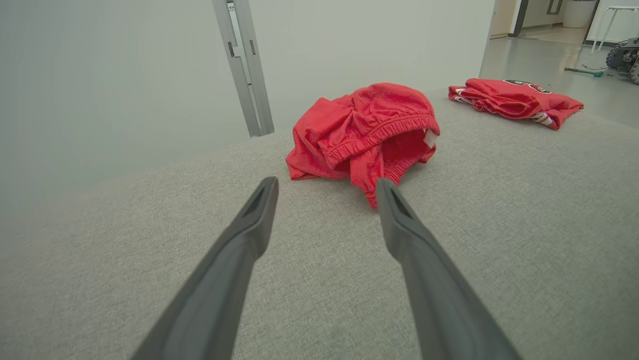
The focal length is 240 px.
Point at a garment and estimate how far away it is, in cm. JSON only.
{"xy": [365, 133], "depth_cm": 24.9}
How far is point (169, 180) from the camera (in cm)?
33.6
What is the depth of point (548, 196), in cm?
25.3
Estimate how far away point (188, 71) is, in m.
0.606
